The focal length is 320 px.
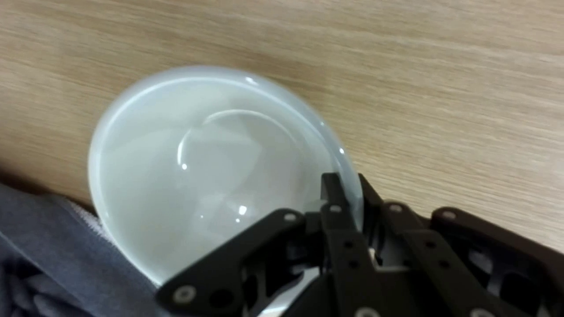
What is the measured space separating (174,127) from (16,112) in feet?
0.465

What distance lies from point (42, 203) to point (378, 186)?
0.773ft

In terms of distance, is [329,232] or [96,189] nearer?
[329,232]

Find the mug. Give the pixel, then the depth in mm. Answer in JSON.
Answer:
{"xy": [211, 149], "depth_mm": 186}

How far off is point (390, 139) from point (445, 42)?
56mm

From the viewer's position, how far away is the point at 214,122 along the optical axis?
17.9cm

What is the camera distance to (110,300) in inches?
8.85

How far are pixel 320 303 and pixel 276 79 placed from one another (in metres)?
0.128

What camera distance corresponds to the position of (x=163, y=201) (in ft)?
0.590

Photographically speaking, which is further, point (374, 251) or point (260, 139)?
point (260, 139)

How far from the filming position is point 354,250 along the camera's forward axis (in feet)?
0.311

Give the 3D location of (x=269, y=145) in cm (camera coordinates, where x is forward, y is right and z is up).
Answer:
(18.5, -0.9, 0.8)

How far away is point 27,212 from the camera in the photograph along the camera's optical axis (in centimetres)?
22.6

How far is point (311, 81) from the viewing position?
7.01 inches

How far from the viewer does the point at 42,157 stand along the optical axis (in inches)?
9.41

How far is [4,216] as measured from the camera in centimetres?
22.0

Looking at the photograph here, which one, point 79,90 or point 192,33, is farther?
point 79,90

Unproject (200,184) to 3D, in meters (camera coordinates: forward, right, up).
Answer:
(0.192, -0.050, -0.015)
